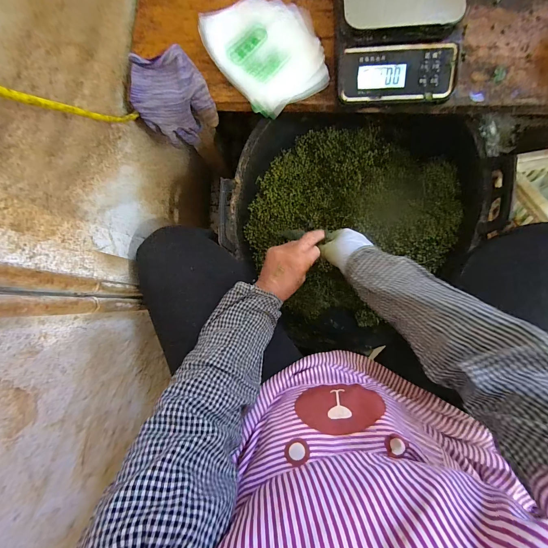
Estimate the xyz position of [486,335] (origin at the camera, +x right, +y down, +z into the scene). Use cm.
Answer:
(20.1, 5.9, 25.9)

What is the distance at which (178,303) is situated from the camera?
1.433ft

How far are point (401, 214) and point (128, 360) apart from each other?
0.555 m

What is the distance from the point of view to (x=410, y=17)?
1.097 ft

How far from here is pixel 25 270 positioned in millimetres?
248

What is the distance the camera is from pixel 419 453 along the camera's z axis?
0.889ft

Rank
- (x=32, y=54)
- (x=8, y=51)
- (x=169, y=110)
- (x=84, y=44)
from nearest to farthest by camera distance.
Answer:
(x=8, y=51), (x=32, y=54), (x=84, y=44), (x=169, y=110)

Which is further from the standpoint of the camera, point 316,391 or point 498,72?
point 498,72

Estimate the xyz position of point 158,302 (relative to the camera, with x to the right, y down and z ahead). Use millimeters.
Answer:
(-176, 43, 419)

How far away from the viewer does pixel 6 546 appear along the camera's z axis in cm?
25.5

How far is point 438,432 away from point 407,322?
13.3 cm

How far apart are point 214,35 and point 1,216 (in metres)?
0.341

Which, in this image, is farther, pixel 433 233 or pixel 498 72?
pixel 433 233

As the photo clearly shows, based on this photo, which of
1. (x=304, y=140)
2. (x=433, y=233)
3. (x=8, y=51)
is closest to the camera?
(x=8, y=51)

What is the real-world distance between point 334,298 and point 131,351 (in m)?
0.416

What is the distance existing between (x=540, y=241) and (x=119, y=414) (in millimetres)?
641

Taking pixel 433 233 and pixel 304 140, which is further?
pixel 304 140

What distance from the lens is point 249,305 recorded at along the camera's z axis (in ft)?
1.233

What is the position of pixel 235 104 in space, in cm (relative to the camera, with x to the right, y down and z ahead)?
(-5.6, -24.7, 39.8)

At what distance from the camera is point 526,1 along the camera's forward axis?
381 millimetres

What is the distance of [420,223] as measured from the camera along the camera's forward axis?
51.8cm

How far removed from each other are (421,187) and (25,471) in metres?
0.694

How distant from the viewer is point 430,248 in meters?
0.512
